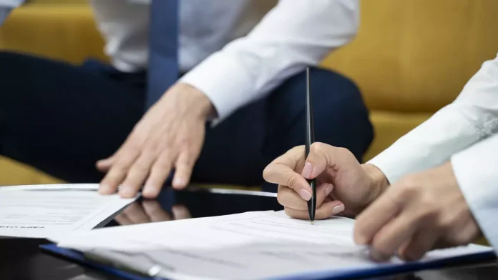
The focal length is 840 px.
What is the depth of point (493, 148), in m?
0.658
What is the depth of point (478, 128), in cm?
79.6
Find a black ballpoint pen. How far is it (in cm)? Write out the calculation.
Location: (308, 144)
Edges: (307, 67), (313, 221)
Apparent size = √((313 − 307)² + (221 − 67)²) = 154 px
True size ≈ 14.0 cm
Distance from the camera = focal length × true size / apparent size = 840 × 14.0 / 154 = 76.4 cm
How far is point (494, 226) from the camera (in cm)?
62.8
